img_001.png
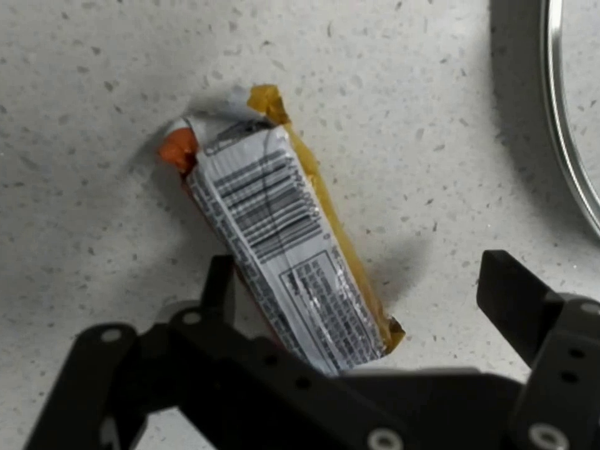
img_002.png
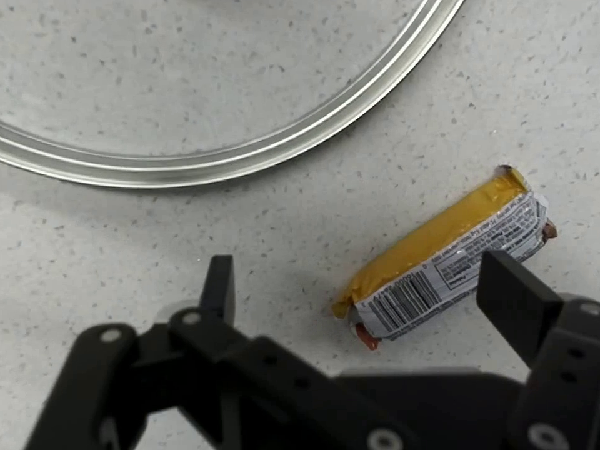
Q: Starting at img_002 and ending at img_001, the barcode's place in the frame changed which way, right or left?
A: Left
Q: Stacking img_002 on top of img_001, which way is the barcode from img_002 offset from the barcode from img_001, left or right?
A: Right
